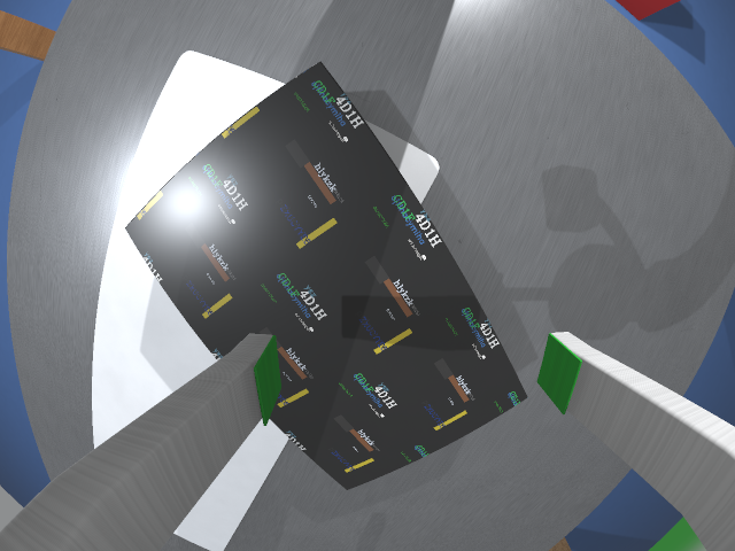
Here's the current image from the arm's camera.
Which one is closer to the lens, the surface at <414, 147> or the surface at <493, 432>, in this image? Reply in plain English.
Comparing how far the surface at <414, 147> and the surface at <493, 432> are from the camera, the nearer is the surface at <414, 147>.

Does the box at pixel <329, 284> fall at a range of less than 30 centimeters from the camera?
Yes.

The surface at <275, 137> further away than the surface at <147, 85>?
No.

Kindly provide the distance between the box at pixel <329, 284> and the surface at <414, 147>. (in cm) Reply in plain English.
From the box at pixel <329, 284> to the surface at <414, 147> it is 10.5 centimeters.

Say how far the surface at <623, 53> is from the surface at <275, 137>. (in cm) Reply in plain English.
Going straight from the surface at <623, 53> to the surface at <275, 137> covers 29.5 centimeters.

